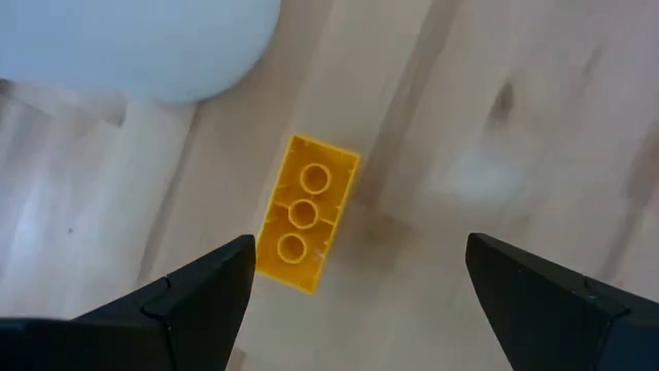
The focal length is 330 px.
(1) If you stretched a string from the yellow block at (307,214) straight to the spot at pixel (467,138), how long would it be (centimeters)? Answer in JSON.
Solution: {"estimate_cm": 8.4}
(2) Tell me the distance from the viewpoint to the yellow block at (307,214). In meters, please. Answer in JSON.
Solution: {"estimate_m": 0.146}
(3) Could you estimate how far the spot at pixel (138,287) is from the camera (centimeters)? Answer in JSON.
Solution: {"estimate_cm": 18.6}
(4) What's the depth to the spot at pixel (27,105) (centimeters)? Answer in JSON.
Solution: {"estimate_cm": 19.5}
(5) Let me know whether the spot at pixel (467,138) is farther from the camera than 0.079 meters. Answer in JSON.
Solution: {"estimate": true}
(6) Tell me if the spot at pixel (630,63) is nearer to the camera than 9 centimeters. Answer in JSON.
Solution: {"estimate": false}
